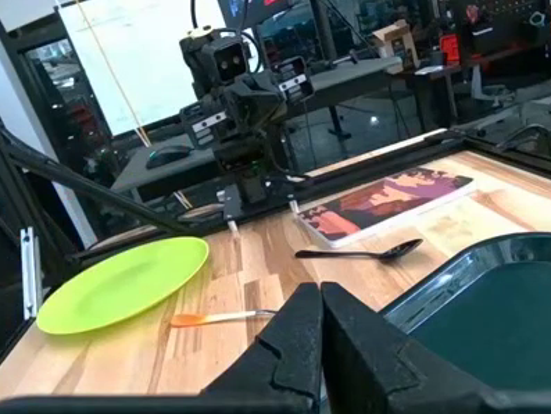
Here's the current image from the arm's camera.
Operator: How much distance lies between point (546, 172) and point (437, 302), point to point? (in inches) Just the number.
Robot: 12.4
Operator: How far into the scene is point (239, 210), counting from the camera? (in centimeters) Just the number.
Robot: 77.8
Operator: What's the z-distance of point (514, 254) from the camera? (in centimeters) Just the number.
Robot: 41.5
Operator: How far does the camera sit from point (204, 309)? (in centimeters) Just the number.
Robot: 52.8
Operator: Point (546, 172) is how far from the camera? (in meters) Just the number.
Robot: 0.584
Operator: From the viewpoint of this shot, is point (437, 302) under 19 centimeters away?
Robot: No
